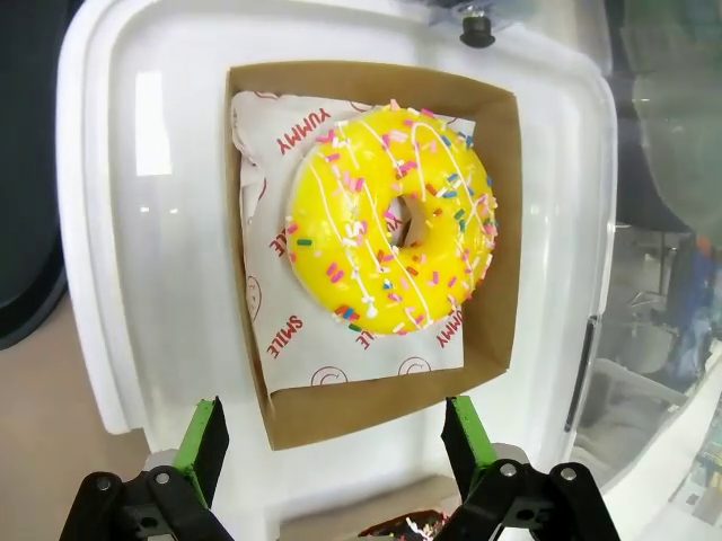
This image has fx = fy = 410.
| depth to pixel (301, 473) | 19 cm |
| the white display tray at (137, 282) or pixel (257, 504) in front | The white display tray at (137, 282) |
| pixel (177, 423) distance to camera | 16 cm |
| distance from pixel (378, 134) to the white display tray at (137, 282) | 11 cm |
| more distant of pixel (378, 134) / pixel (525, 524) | Pixel (378, 134) |
